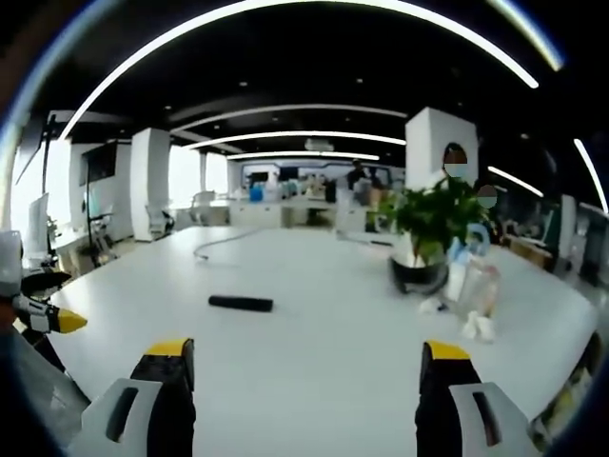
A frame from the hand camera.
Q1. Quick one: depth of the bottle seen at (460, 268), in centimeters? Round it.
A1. About 37 cm

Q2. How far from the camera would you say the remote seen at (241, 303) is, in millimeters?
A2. About 411 mm

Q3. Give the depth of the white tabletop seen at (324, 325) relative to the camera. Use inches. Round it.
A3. About 14 in

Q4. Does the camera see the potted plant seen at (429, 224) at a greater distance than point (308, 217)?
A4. No

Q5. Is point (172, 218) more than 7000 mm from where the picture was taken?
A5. No

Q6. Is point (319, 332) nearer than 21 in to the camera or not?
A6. Yes

